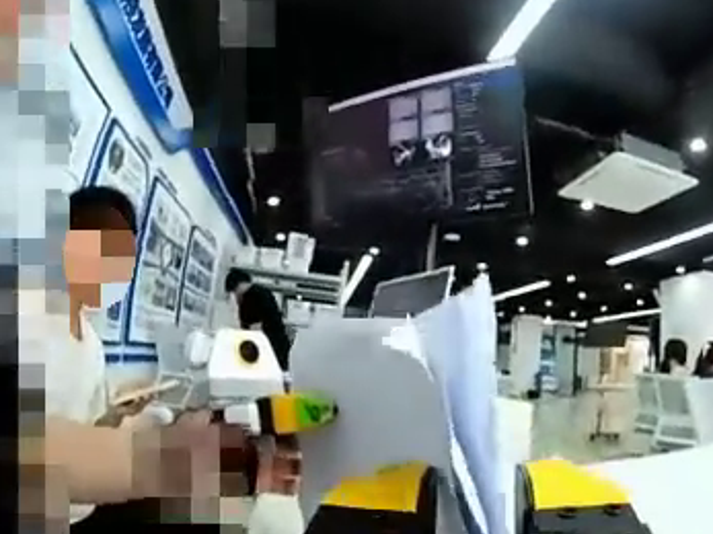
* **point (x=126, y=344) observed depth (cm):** 243.8
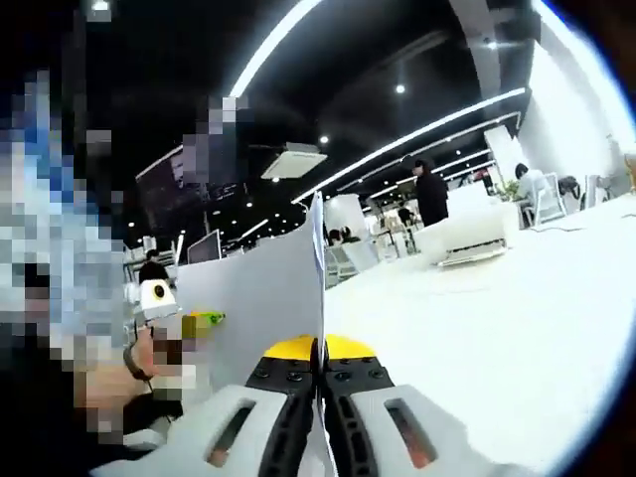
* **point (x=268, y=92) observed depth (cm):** 200.7
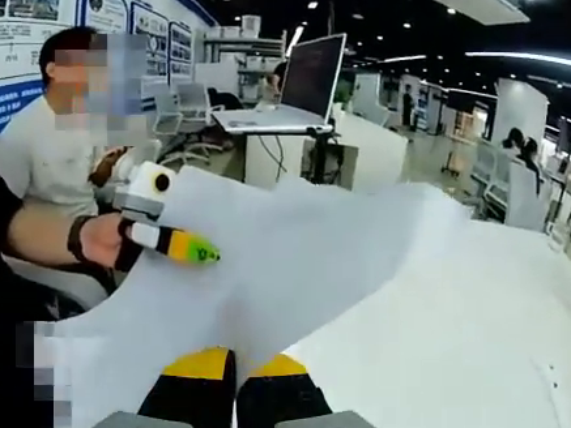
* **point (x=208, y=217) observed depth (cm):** 27.6
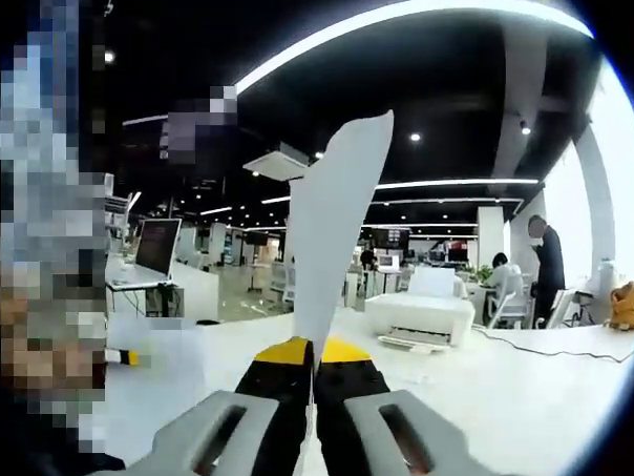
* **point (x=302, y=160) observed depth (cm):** 345.8
